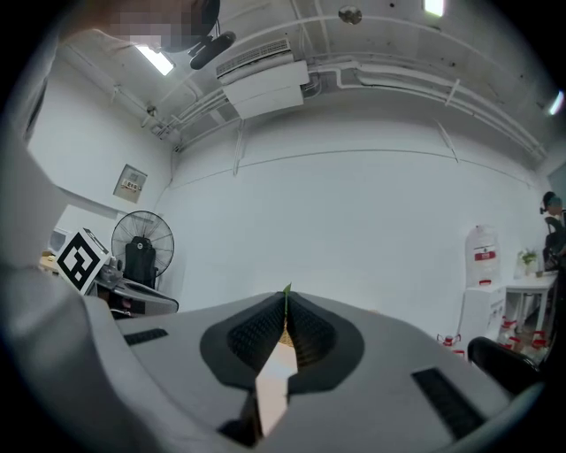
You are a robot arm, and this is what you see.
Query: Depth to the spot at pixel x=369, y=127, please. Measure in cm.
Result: 113.6 cm.
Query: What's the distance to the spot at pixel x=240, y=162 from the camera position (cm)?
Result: 154.9 cm.
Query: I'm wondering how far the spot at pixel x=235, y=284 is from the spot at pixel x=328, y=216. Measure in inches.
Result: 40.5 in.
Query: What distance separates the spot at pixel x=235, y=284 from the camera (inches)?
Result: 45.2 in.
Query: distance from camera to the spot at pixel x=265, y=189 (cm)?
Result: 131.1 cm.
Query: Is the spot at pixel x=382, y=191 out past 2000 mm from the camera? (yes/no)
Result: No.
